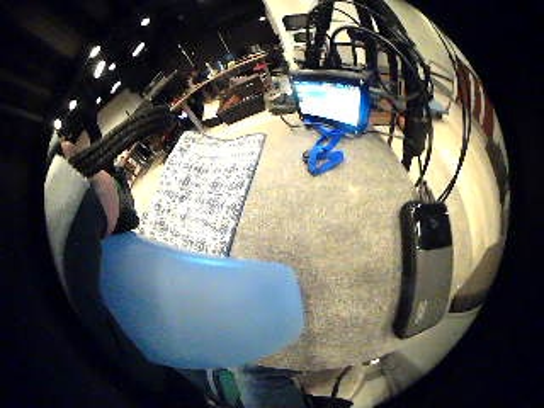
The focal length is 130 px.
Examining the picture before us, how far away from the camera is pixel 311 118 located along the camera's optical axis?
224mm

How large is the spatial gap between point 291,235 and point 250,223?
0.060 metres

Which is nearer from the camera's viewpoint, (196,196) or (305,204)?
(305,204)

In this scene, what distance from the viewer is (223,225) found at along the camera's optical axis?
18.0cm

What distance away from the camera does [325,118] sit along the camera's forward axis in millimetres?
201

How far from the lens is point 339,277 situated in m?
0.113

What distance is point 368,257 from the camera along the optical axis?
11.2 cm

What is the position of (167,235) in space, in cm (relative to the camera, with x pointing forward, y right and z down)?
(19.7, -21.4, 7.7)

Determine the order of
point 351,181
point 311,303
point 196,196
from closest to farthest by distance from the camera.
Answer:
point 311,303 < point 351,181 < point 196,196

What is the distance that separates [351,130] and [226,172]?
0.236 m

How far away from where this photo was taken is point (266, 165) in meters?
0.217

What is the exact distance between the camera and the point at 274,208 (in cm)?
17.4

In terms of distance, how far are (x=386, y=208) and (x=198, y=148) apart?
383 mm

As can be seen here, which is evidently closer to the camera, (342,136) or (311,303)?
(311,303)

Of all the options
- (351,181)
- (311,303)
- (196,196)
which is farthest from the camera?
(196,196)

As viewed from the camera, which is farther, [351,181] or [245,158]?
[245,158]

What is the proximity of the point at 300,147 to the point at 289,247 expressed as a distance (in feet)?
0.538

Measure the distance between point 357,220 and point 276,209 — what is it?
0.341 feet

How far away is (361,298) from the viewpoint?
94 mm

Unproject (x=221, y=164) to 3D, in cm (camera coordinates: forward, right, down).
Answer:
(25.0, -11.2, -6.8)

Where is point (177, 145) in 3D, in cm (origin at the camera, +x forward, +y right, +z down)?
(26.4, -25.4, -13.2)

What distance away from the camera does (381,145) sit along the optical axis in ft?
0.543

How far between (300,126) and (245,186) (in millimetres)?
158
